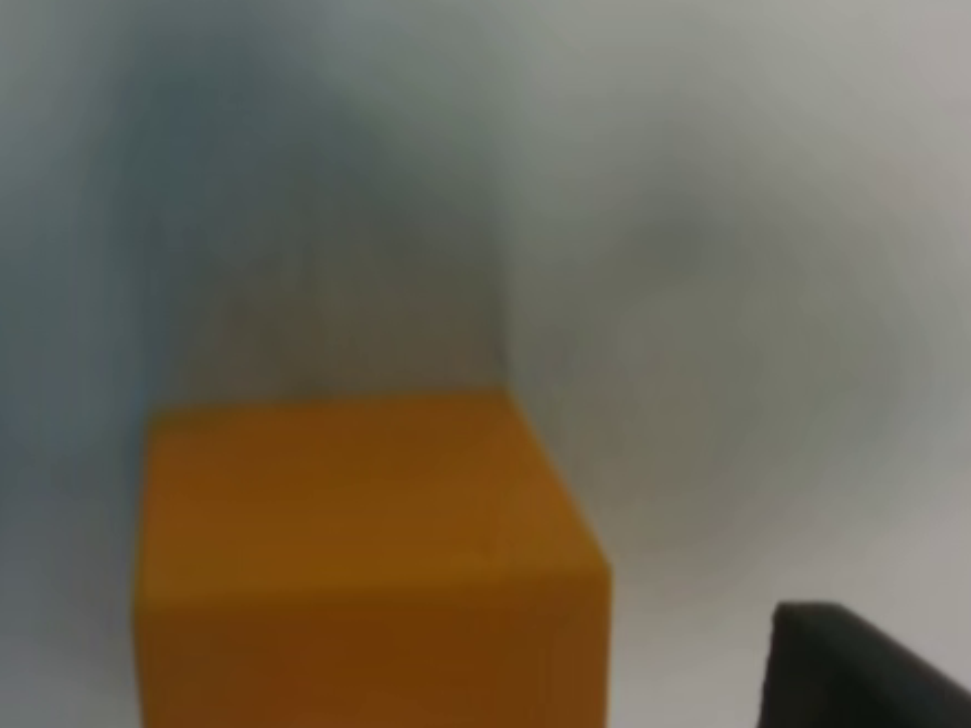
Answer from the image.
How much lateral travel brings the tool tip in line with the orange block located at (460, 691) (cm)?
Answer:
0.8 centimetres right
